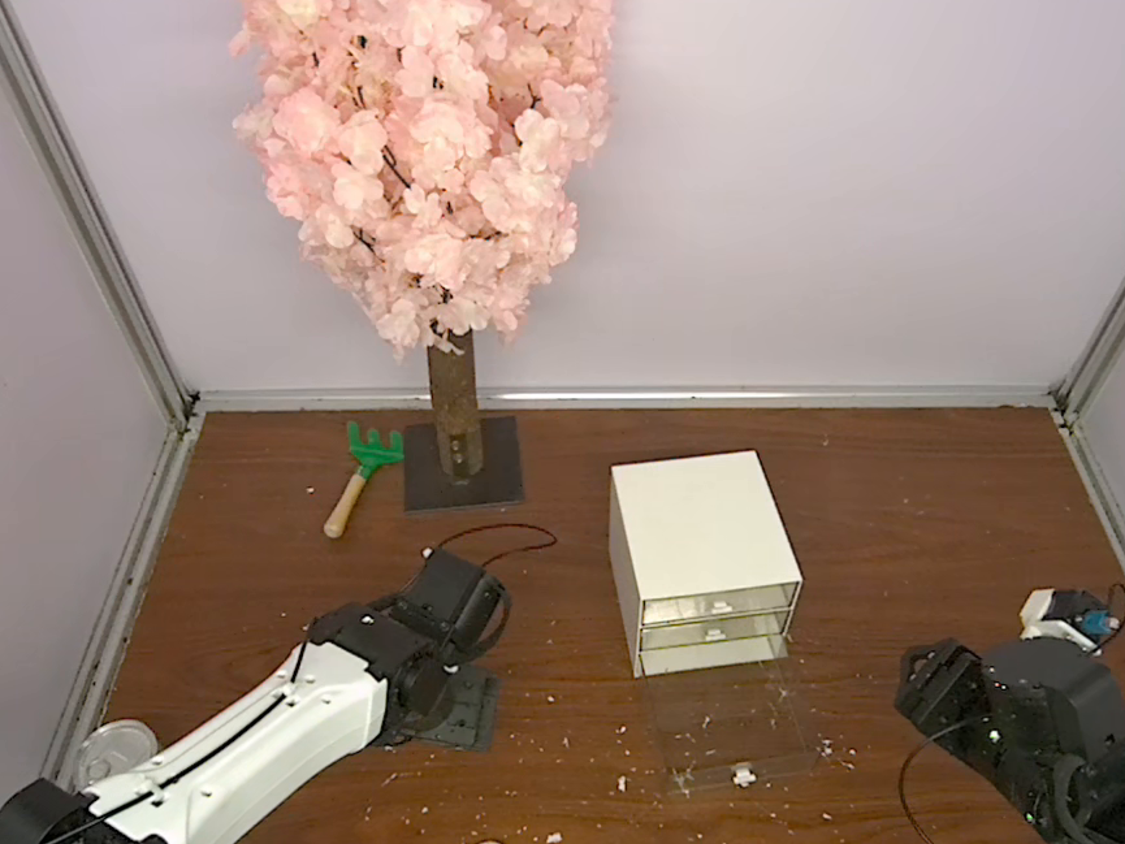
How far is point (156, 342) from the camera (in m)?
1.185
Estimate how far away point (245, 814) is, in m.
0.507
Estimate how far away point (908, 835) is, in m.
0.875
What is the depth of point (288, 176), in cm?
77.2
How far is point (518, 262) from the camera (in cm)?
79.4
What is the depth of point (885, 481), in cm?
115.2
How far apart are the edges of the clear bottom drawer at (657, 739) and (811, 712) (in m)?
0.160
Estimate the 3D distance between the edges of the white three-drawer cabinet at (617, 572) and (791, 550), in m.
0.170
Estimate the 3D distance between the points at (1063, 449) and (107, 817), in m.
1.147
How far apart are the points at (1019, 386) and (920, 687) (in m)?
0.759
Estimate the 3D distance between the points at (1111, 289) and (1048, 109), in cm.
28.5
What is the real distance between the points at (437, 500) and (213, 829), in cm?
66.8
